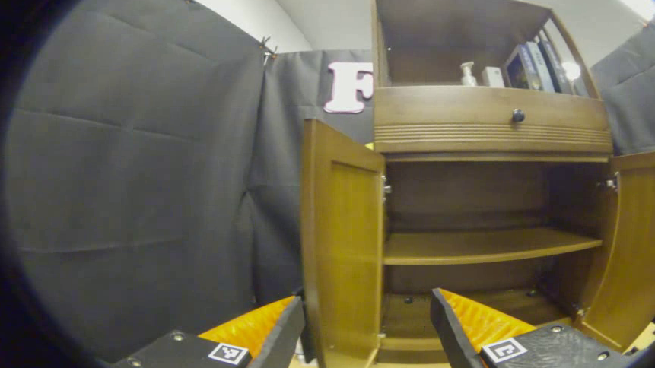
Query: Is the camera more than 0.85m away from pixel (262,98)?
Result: yes
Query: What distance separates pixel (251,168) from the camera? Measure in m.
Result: about 1.058m
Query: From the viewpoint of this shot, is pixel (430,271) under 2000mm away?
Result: yes
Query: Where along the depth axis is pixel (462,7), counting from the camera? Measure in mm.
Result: about 433mm
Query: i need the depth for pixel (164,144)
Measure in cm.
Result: about 70.7cm
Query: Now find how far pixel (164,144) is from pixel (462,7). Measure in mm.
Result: about 1070mm
